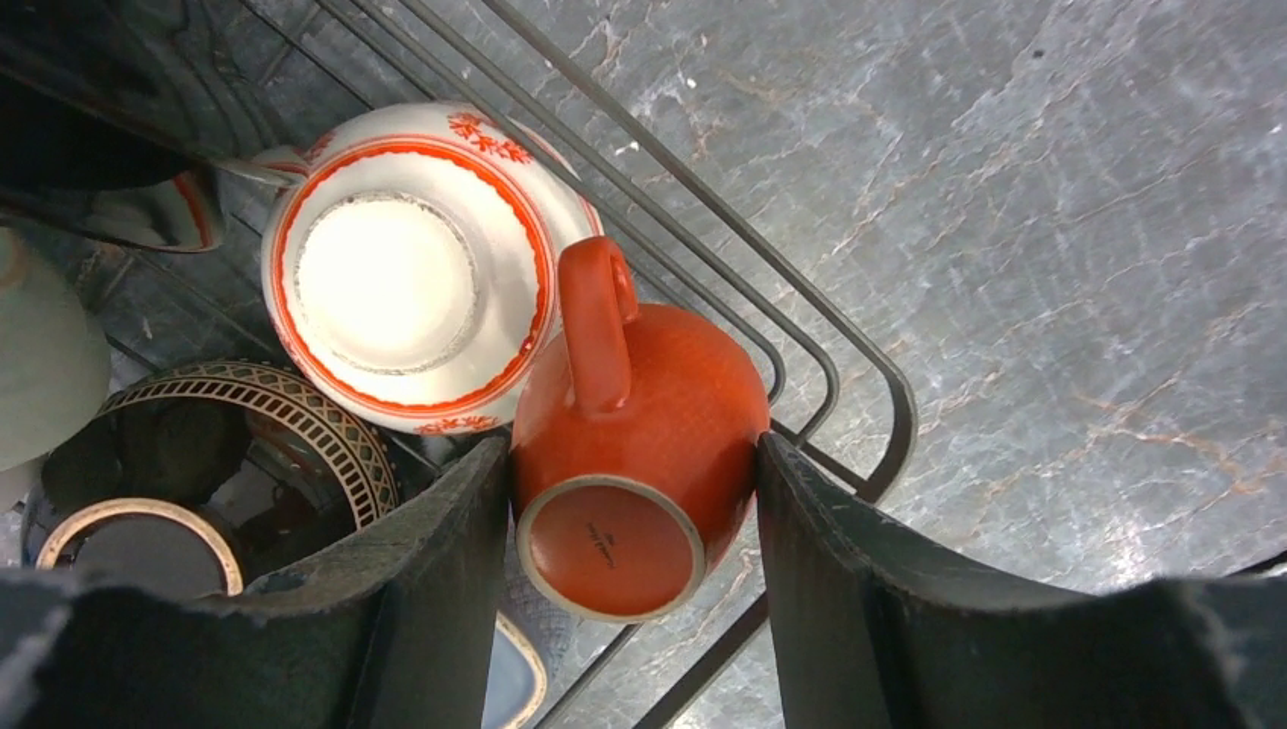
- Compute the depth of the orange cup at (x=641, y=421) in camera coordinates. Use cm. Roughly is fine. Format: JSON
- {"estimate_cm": 13}
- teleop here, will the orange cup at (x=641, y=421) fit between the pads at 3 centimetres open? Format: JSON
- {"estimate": false}
